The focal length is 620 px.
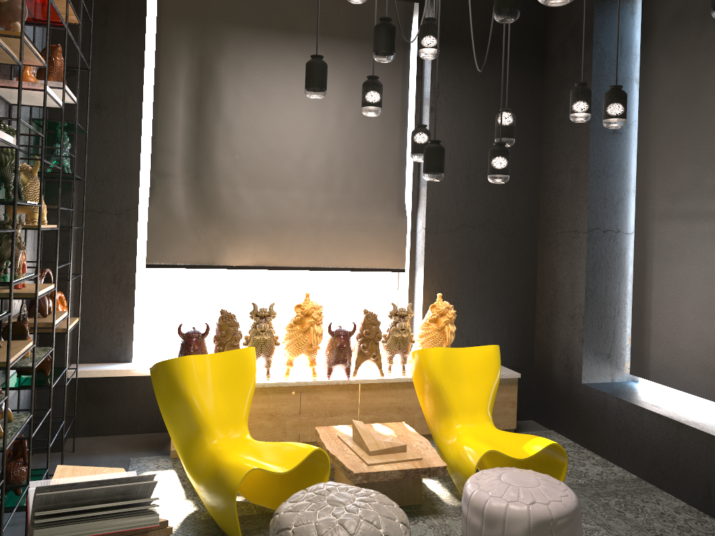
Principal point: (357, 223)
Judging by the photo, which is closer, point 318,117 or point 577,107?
point 577,107

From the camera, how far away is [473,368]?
167 inches

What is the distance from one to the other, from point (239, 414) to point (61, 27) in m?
2.46

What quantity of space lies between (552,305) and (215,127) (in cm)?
322

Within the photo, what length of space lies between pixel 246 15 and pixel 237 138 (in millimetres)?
1010

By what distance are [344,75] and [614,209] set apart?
8.21 ft

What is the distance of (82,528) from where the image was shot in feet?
6.65

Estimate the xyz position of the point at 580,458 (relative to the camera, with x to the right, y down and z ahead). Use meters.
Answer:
(1.68, 1.77, 4.64)

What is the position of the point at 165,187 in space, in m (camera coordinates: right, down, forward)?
(-1.52, -0.28, 4.89)

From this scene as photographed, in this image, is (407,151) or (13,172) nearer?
(13,172)

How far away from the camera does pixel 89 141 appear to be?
4725 millimetres

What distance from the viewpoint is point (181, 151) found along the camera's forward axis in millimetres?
4925

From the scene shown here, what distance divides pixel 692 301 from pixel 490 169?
209 centimetres

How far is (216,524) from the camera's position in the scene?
3404mm

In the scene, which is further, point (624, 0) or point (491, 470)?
point (624, 0)

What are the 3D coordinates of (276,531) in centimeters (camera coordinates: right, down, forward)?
(-37, 140, 280)

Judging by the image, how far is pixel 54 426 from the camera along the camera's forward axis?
439 centimetres

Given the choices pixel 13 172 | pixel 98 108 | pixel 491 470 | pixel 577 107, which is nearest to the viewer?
pixel 13 172

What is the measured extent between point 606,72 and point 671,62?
0.47 metres

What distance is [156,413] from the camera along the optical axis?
192 inches

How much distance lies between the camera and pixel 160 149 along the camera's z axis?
4880mm

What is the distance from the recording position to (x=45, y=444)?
172 inches

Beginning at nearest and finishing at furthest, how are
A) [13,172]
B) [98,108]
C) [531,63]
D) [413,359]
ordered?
[13,172], [413,359], [98,108], [531,63]
